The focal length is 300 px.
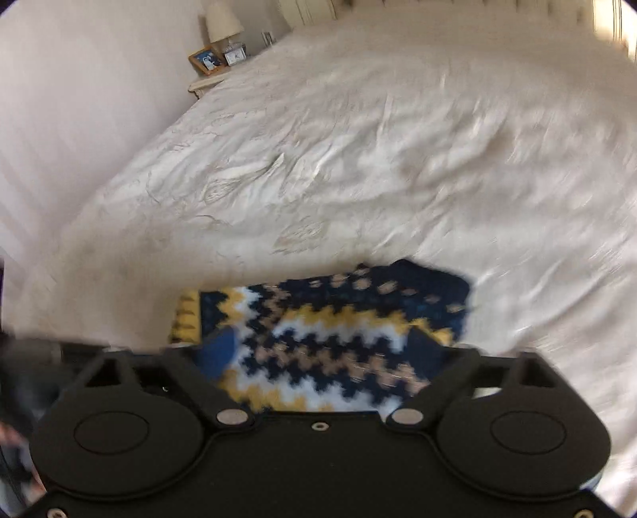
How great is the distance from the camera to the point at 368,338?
182 mm

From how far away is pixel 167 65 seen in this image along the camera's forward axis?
1.124 m

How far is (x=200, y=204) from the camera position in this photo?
1.274 ft

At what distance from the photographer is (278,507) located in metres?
0.034

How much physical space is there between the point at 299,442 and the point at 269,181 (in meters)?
0.357

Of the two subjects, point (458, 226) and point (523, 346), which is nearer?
point (523, 346)

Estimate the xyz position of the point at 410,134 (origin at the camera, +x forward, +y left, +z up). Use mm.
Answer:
(367, -121, 173)

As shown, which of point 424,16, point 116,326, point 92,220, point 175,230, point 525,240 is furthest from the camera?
point 424,16

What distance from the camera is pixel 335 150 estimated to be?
0.382 metres

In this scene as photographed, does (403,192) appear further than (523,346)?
Yes

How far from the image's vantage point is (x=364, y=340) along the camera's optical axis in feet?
0.598

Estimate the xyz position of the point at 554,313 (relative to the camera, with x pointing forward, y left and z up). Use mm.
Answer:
(181, -187, -42)

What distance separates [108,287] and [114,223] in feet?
0.506

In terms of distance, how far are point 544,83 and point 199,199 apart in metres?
0.692

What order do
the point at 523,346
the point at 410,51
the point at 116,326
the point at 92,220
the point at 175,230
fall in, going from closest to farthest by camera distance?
the point at 523,346 → the point at 116,326 → the point at 175,230 → the point at 92,220 → the point at 410,51

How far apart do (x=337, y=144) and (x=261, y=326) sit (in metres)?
0.284

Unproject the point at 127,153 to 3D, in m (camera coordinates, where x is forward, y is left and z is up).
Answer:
(1.100, 0.905, 0.504)

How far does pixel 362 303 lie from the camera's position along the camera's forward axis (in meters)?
0.198

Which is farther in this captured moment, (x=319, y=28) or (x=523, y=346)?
(x=319, y=28)

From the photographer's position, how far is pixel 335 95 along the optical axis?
50.2cm

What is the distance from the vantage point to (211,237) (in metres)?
0.335

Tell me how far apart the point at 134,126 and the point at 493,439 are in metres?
1.545

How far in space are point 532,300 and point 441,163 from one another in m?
0.193
